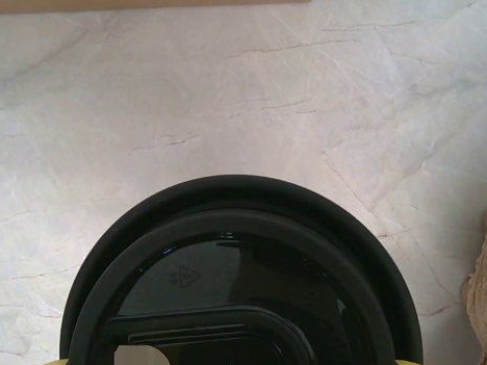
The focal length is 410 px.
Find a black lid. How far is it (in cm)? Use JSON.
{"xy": [238, 275], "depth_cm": 9.0}
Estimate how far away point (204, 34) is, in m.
0.221
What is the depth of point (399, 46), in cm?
22.7
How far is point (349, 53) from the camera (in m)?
0.225
